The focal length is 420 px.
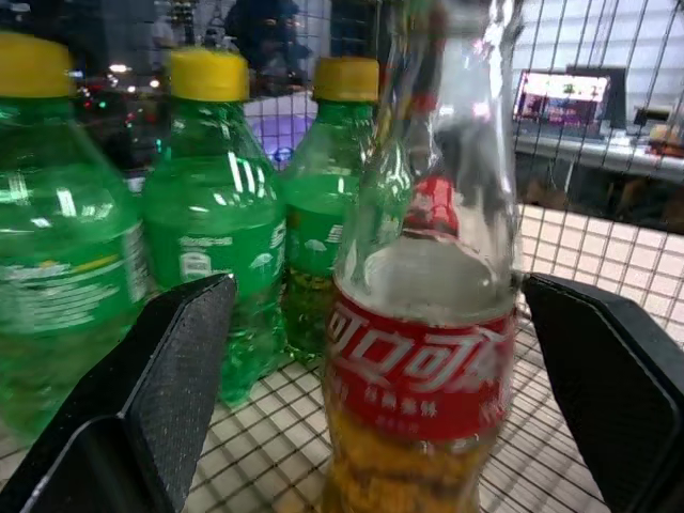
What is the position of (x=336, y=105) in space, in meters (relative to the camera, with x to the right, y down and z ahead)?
(-0.004, -0.071, 0.196)

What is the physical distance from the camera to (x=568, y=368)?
3.25 inches

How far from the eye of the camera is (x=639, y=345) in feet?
0.21

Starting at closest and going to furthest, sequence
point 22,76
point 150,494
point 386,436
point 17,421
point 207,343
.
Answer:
point 150,494, point 207,343, point 386,436, point 22,76, point 17,421

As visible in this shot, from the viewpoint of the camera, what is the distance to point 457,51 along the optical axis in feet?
0.29

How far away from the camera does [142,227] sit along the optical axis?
16.8 cm

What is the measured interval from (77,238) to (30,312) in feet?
0.10

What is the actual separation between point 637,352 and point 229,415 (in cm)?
18.7

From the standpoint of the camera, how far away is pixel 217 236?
0.17 meters

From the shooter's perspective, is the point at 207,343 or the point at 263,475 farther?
the point at 263,475

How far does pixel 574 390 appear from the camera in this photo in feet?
0.26

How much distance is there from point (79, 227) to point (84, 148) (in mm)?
31

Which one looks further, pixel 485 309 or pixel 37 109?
pixel 37 109

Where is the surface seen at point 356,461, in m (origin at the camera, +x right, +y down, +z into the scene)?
(0.003, 0.055, 0.115)

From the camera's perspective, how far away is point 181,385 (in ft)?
0.23

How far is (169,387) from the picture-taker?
66mm

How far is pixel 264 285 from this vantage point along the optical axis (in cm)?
19.1

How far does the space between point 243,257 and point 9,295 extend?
0.08m

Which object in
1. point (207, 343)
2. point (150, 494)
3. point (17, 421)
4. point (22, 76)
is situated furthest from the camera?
point (17, 421)

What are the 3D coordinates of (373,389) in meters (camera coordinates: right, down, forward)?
(0.007, 0.031, 0.102)

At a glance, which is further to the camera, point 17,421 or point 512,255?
point 17,421

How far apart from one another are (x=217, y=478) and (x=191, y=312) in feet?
0.43
